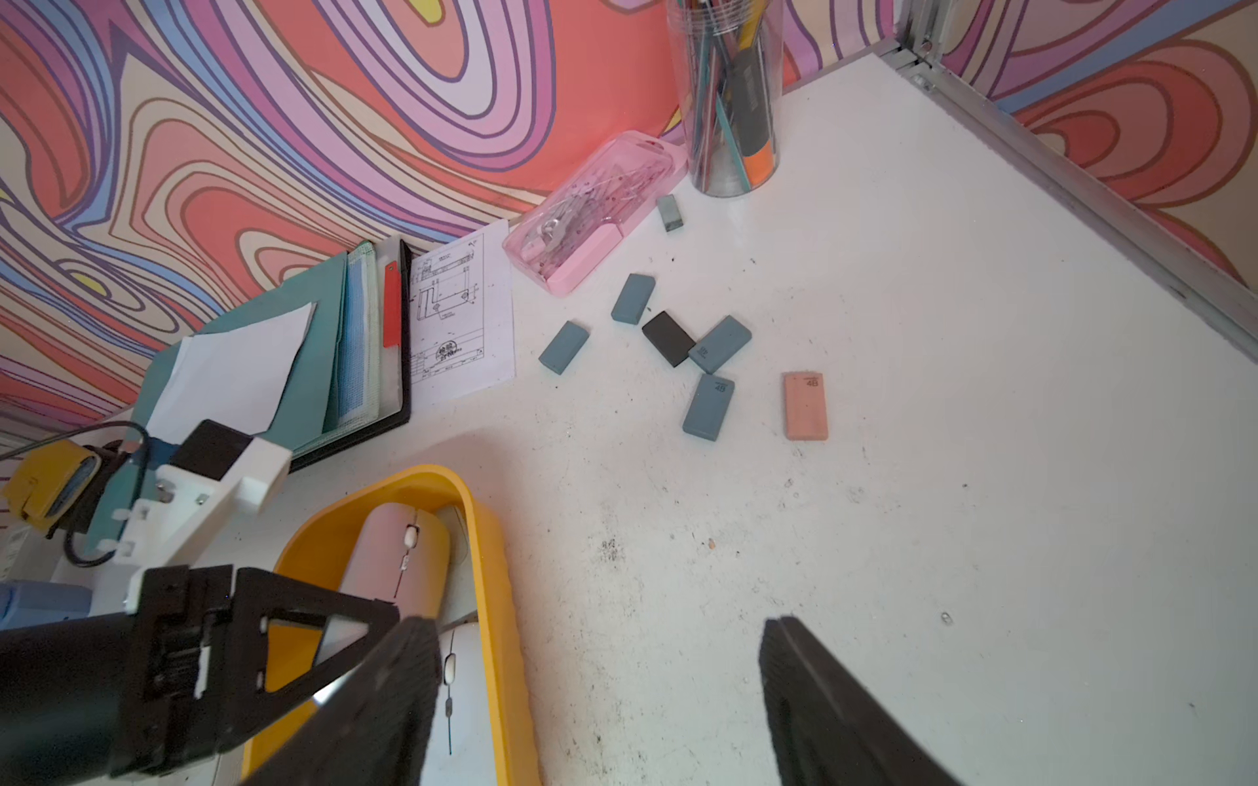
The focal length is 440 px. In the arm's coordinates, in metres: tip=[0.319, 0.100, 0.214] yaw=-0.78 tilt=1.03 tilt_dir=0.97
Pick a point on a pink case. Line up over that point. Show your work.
Pink case: at (574, 227)
Where the gripper would land: (712, 665)
Offset right in the picture: about -0.096 m
Offset up in the picture: about 0.369 m
Picture right, in the arm's axes = (cos(yaw), sin(yaw)) = (cos(-0.78), sin(-0.78)) = (0.711, -0.703)
Picture up, in the arm's axes = (-sin(yaw), cos(yaw)) = (0.703, 0.711)
Move = offset right * picture right + offset up * picture up = -0.096 * (0.711, -0.703) + 0.369 * (0.703, 0.711) = (0.191, 0.330) m
Target = tip + move = (0.319, 0.100) + (0.191, 0.330) = (0.510, 0.430) m
Distance to move = sqrt(0.191^2 + 0.330^2) = 0.381 m
Lined up to begin with (within 0.02 m)? 0.381 >= 0.02, so no
